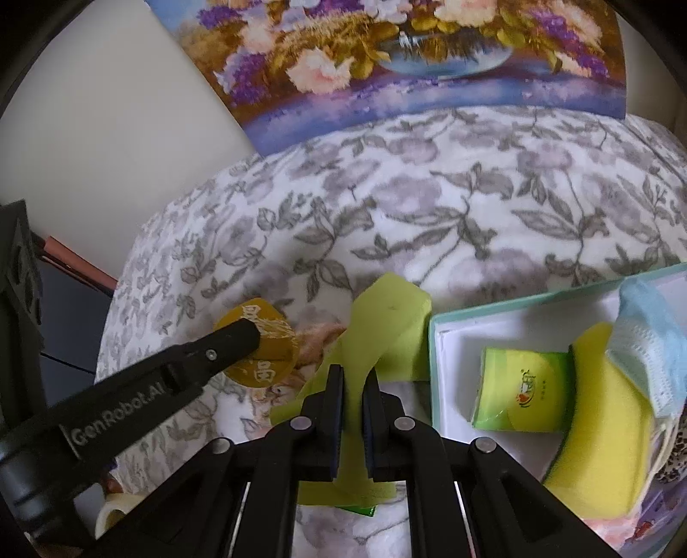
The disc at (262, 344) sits 0.14 m from the camera.
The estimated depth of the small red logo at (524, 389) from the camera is 0.11 m.
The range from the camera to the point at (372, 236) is 0.22 m.
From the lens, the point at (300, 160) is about 0.31 m away.
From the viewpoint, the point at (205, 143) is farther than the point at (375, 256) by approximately 0.17 m.
